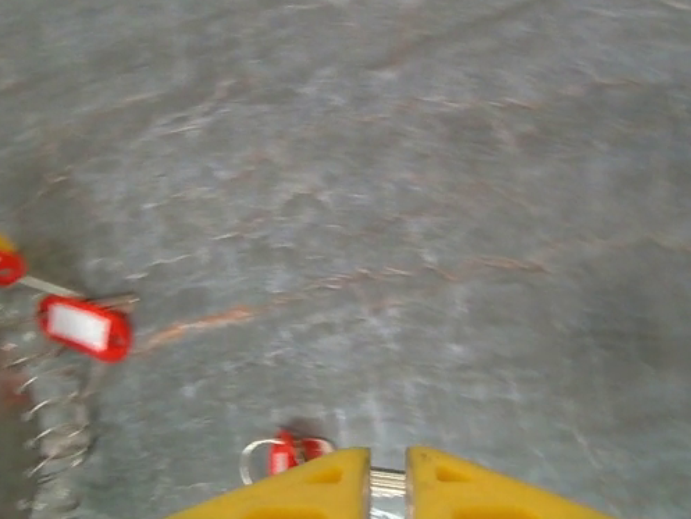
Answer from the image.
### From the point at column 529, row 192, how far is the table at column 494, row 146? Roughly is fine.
2 centimetres

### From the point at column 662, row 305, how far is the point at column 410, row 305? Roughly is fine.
8 centimetres

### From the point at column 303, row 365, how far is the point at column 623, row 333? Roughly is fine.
11 centimetres

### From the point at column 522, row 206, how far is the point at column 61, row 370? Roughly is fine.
21 centimetres

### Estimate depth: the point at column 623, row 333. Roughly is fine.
16 centimetres

